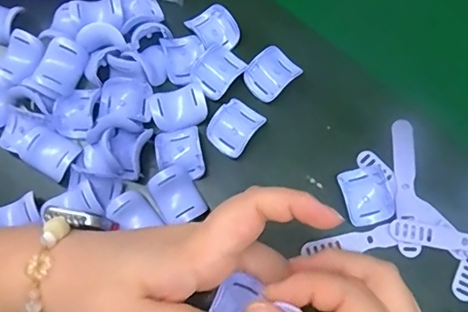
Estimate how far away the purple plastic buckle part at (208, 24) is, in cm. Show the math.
Edge pixels: (202, 12), (232, 49)
Real span ≈ 3.6 cm
Apparent span = √((232 - 202)² + (49 - 12)²) = 48 px
Focal length ≈ 490 px
Distance from the camera = focal length × real span / apparent span = 490 × 3.6 / 48 = 36.8 cm
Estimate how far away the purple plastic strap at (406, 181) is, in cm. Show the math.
Edge pixels: (401, 119), (410, 258)
Real span ≈ 9.5 cm
Apparent span = √((410 - 401)² + (258 - 119)²) = 139 px
Distance from the camera = focal length × real span / apparent span = 490 × 9.5 / 139 = 33.5 cm
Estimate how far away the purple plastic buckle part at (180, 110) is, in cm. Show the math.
Edge pixels: (151, 117), (206, 100)
Real span ≈ 4.1 cm
Apparent span = √((206 - 151)² + (117 - 100)²) = 58 px
Distance from the camera = focal length × real span / apparent span = 490 × 4.1 / 58 = 34.6 cm
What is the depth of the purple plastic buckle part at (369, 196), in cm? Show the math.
Edge pixels: (358, 167), (376, 224)
Real span ≈ 4.0 cm
Apparent span = √((376 - 358)² + (224 - 167)²) = 60 px
Distance from the camera = focal length × real span / apparent span = 490 × 4.0 / 60 = 32.7 cm
